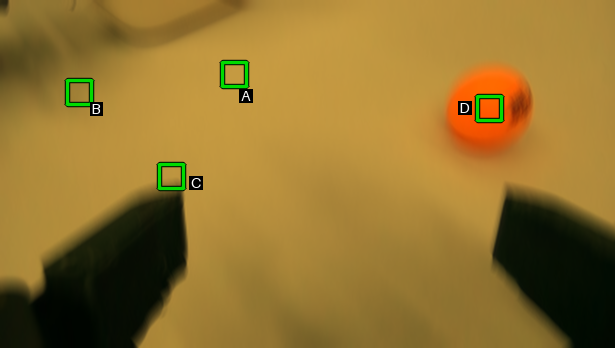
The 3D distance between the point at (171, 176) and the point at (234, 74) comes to 10.0 cm.
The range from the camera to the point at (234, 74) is 24.1 cm.
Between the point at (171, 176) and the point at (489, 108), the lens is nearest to the point at (489, 108).
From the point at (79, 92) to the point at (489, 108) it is 28.6 cm.
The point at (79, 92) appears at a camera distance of 24.7 cm.
